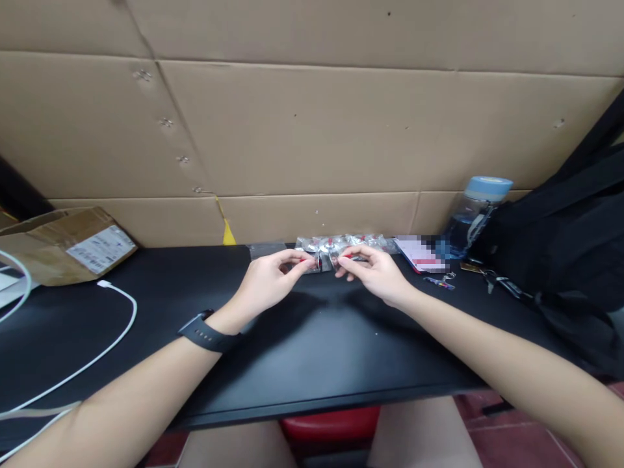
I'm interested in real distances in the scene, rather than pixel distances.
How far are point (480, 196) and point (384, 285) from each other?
301mm

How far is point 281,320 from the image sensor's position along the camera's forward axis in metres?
0.343

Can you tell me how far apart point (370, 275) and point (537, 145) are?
1.704 ft

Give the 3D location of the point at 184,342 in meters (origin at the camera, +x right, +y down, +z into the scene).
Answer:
(-0.137, 0.155, 0.247)

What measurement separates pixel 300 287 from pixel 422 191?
0.400m

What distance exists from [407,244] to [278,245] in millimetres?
334

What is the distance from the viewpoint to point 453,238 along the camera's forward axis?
451 millimetres

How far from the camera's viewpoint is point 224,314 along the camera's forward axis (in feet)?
0.881

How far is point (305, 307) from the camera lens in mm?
363

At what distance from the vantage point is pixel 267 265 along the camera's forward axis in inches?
11.47

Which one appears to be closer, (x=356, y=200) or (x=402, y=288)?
(x=402, y=288)

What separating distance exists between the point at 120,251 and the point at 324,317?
0.491m

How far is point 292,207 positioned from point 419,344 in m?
0.417

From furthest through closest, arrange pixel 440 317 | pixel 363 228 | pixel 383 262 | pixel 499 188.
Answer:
pixel 363 228 > pixel 499 188 > pixel 383 262 > pixel 440 317

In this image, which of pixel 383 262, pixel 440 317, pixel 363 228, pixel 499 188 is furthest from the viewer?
pixel 363 228

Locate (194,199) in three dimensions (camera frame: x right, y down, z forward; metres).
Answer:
(-0.247, -0.099, 0.474)

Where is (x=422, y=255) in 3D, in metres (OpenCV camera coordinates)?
(0.268, 0.070, 0.461)

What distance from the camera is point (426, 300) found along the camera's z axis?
26.0cm

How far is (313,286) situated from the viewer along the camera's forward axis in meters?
0.409

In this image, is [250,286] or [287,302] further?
[287,302]

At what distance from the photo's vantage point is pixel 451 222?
43.6 cm

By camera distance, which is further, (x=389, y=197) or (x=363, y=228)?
(x=363, y=228)

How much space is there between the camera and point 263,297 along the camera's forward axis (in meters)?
0.279
